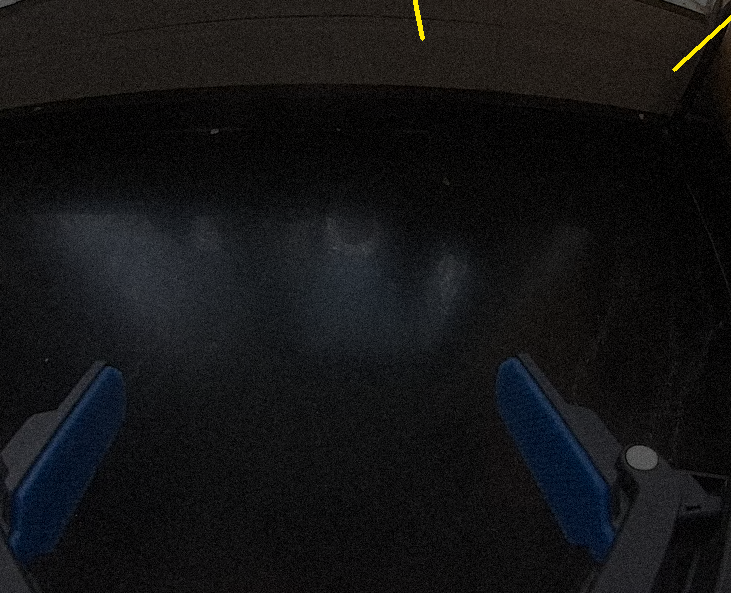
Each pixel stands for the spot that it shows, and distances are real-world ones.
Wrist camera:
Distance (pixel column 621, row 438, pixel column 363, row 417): 7.5 in.
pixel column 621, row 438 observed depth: 11.3 in.
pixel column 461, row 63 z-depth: 14.3 in.
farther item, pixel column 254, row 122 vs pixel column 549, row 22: Pixel column 254, row 122.
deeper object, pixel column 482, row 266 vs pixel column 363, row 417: Pixel column 482, row 266.
